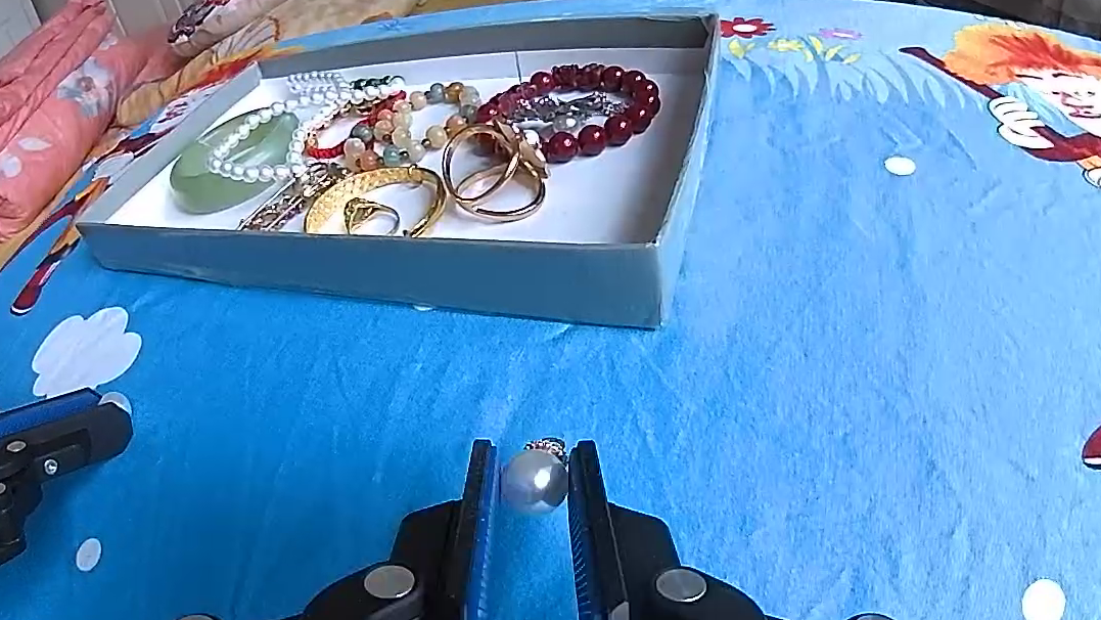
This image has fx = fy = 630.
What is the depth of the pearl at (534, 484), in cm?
12.4
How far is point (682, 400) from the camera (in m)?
0.162
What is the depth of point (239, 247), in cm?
21.5
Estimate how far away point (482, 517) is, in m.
0.098
